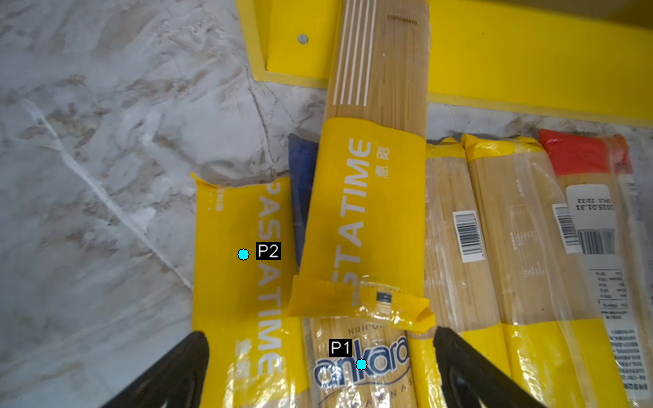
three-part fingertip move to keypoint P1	Right: 2.7 centimeters; down: 6.5 centimeters; forward: 3.4 centimeters.
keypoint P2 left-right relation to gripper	Left.
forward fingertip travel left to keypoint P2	7.3 centimeters.
